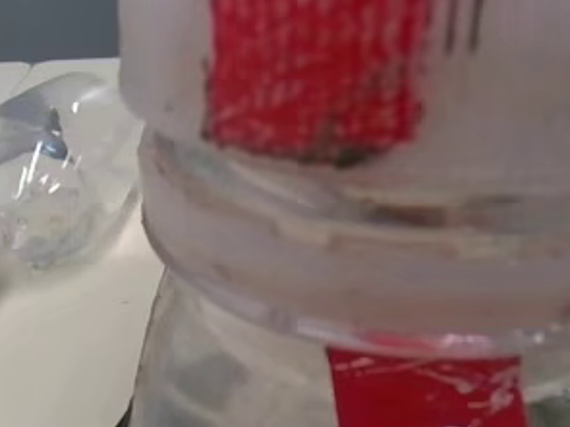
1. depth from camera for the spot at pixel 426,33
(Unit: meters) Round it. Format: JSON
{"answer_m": 0.07}
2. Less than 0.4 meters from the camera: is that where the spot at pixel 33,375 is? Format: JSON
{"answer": true}
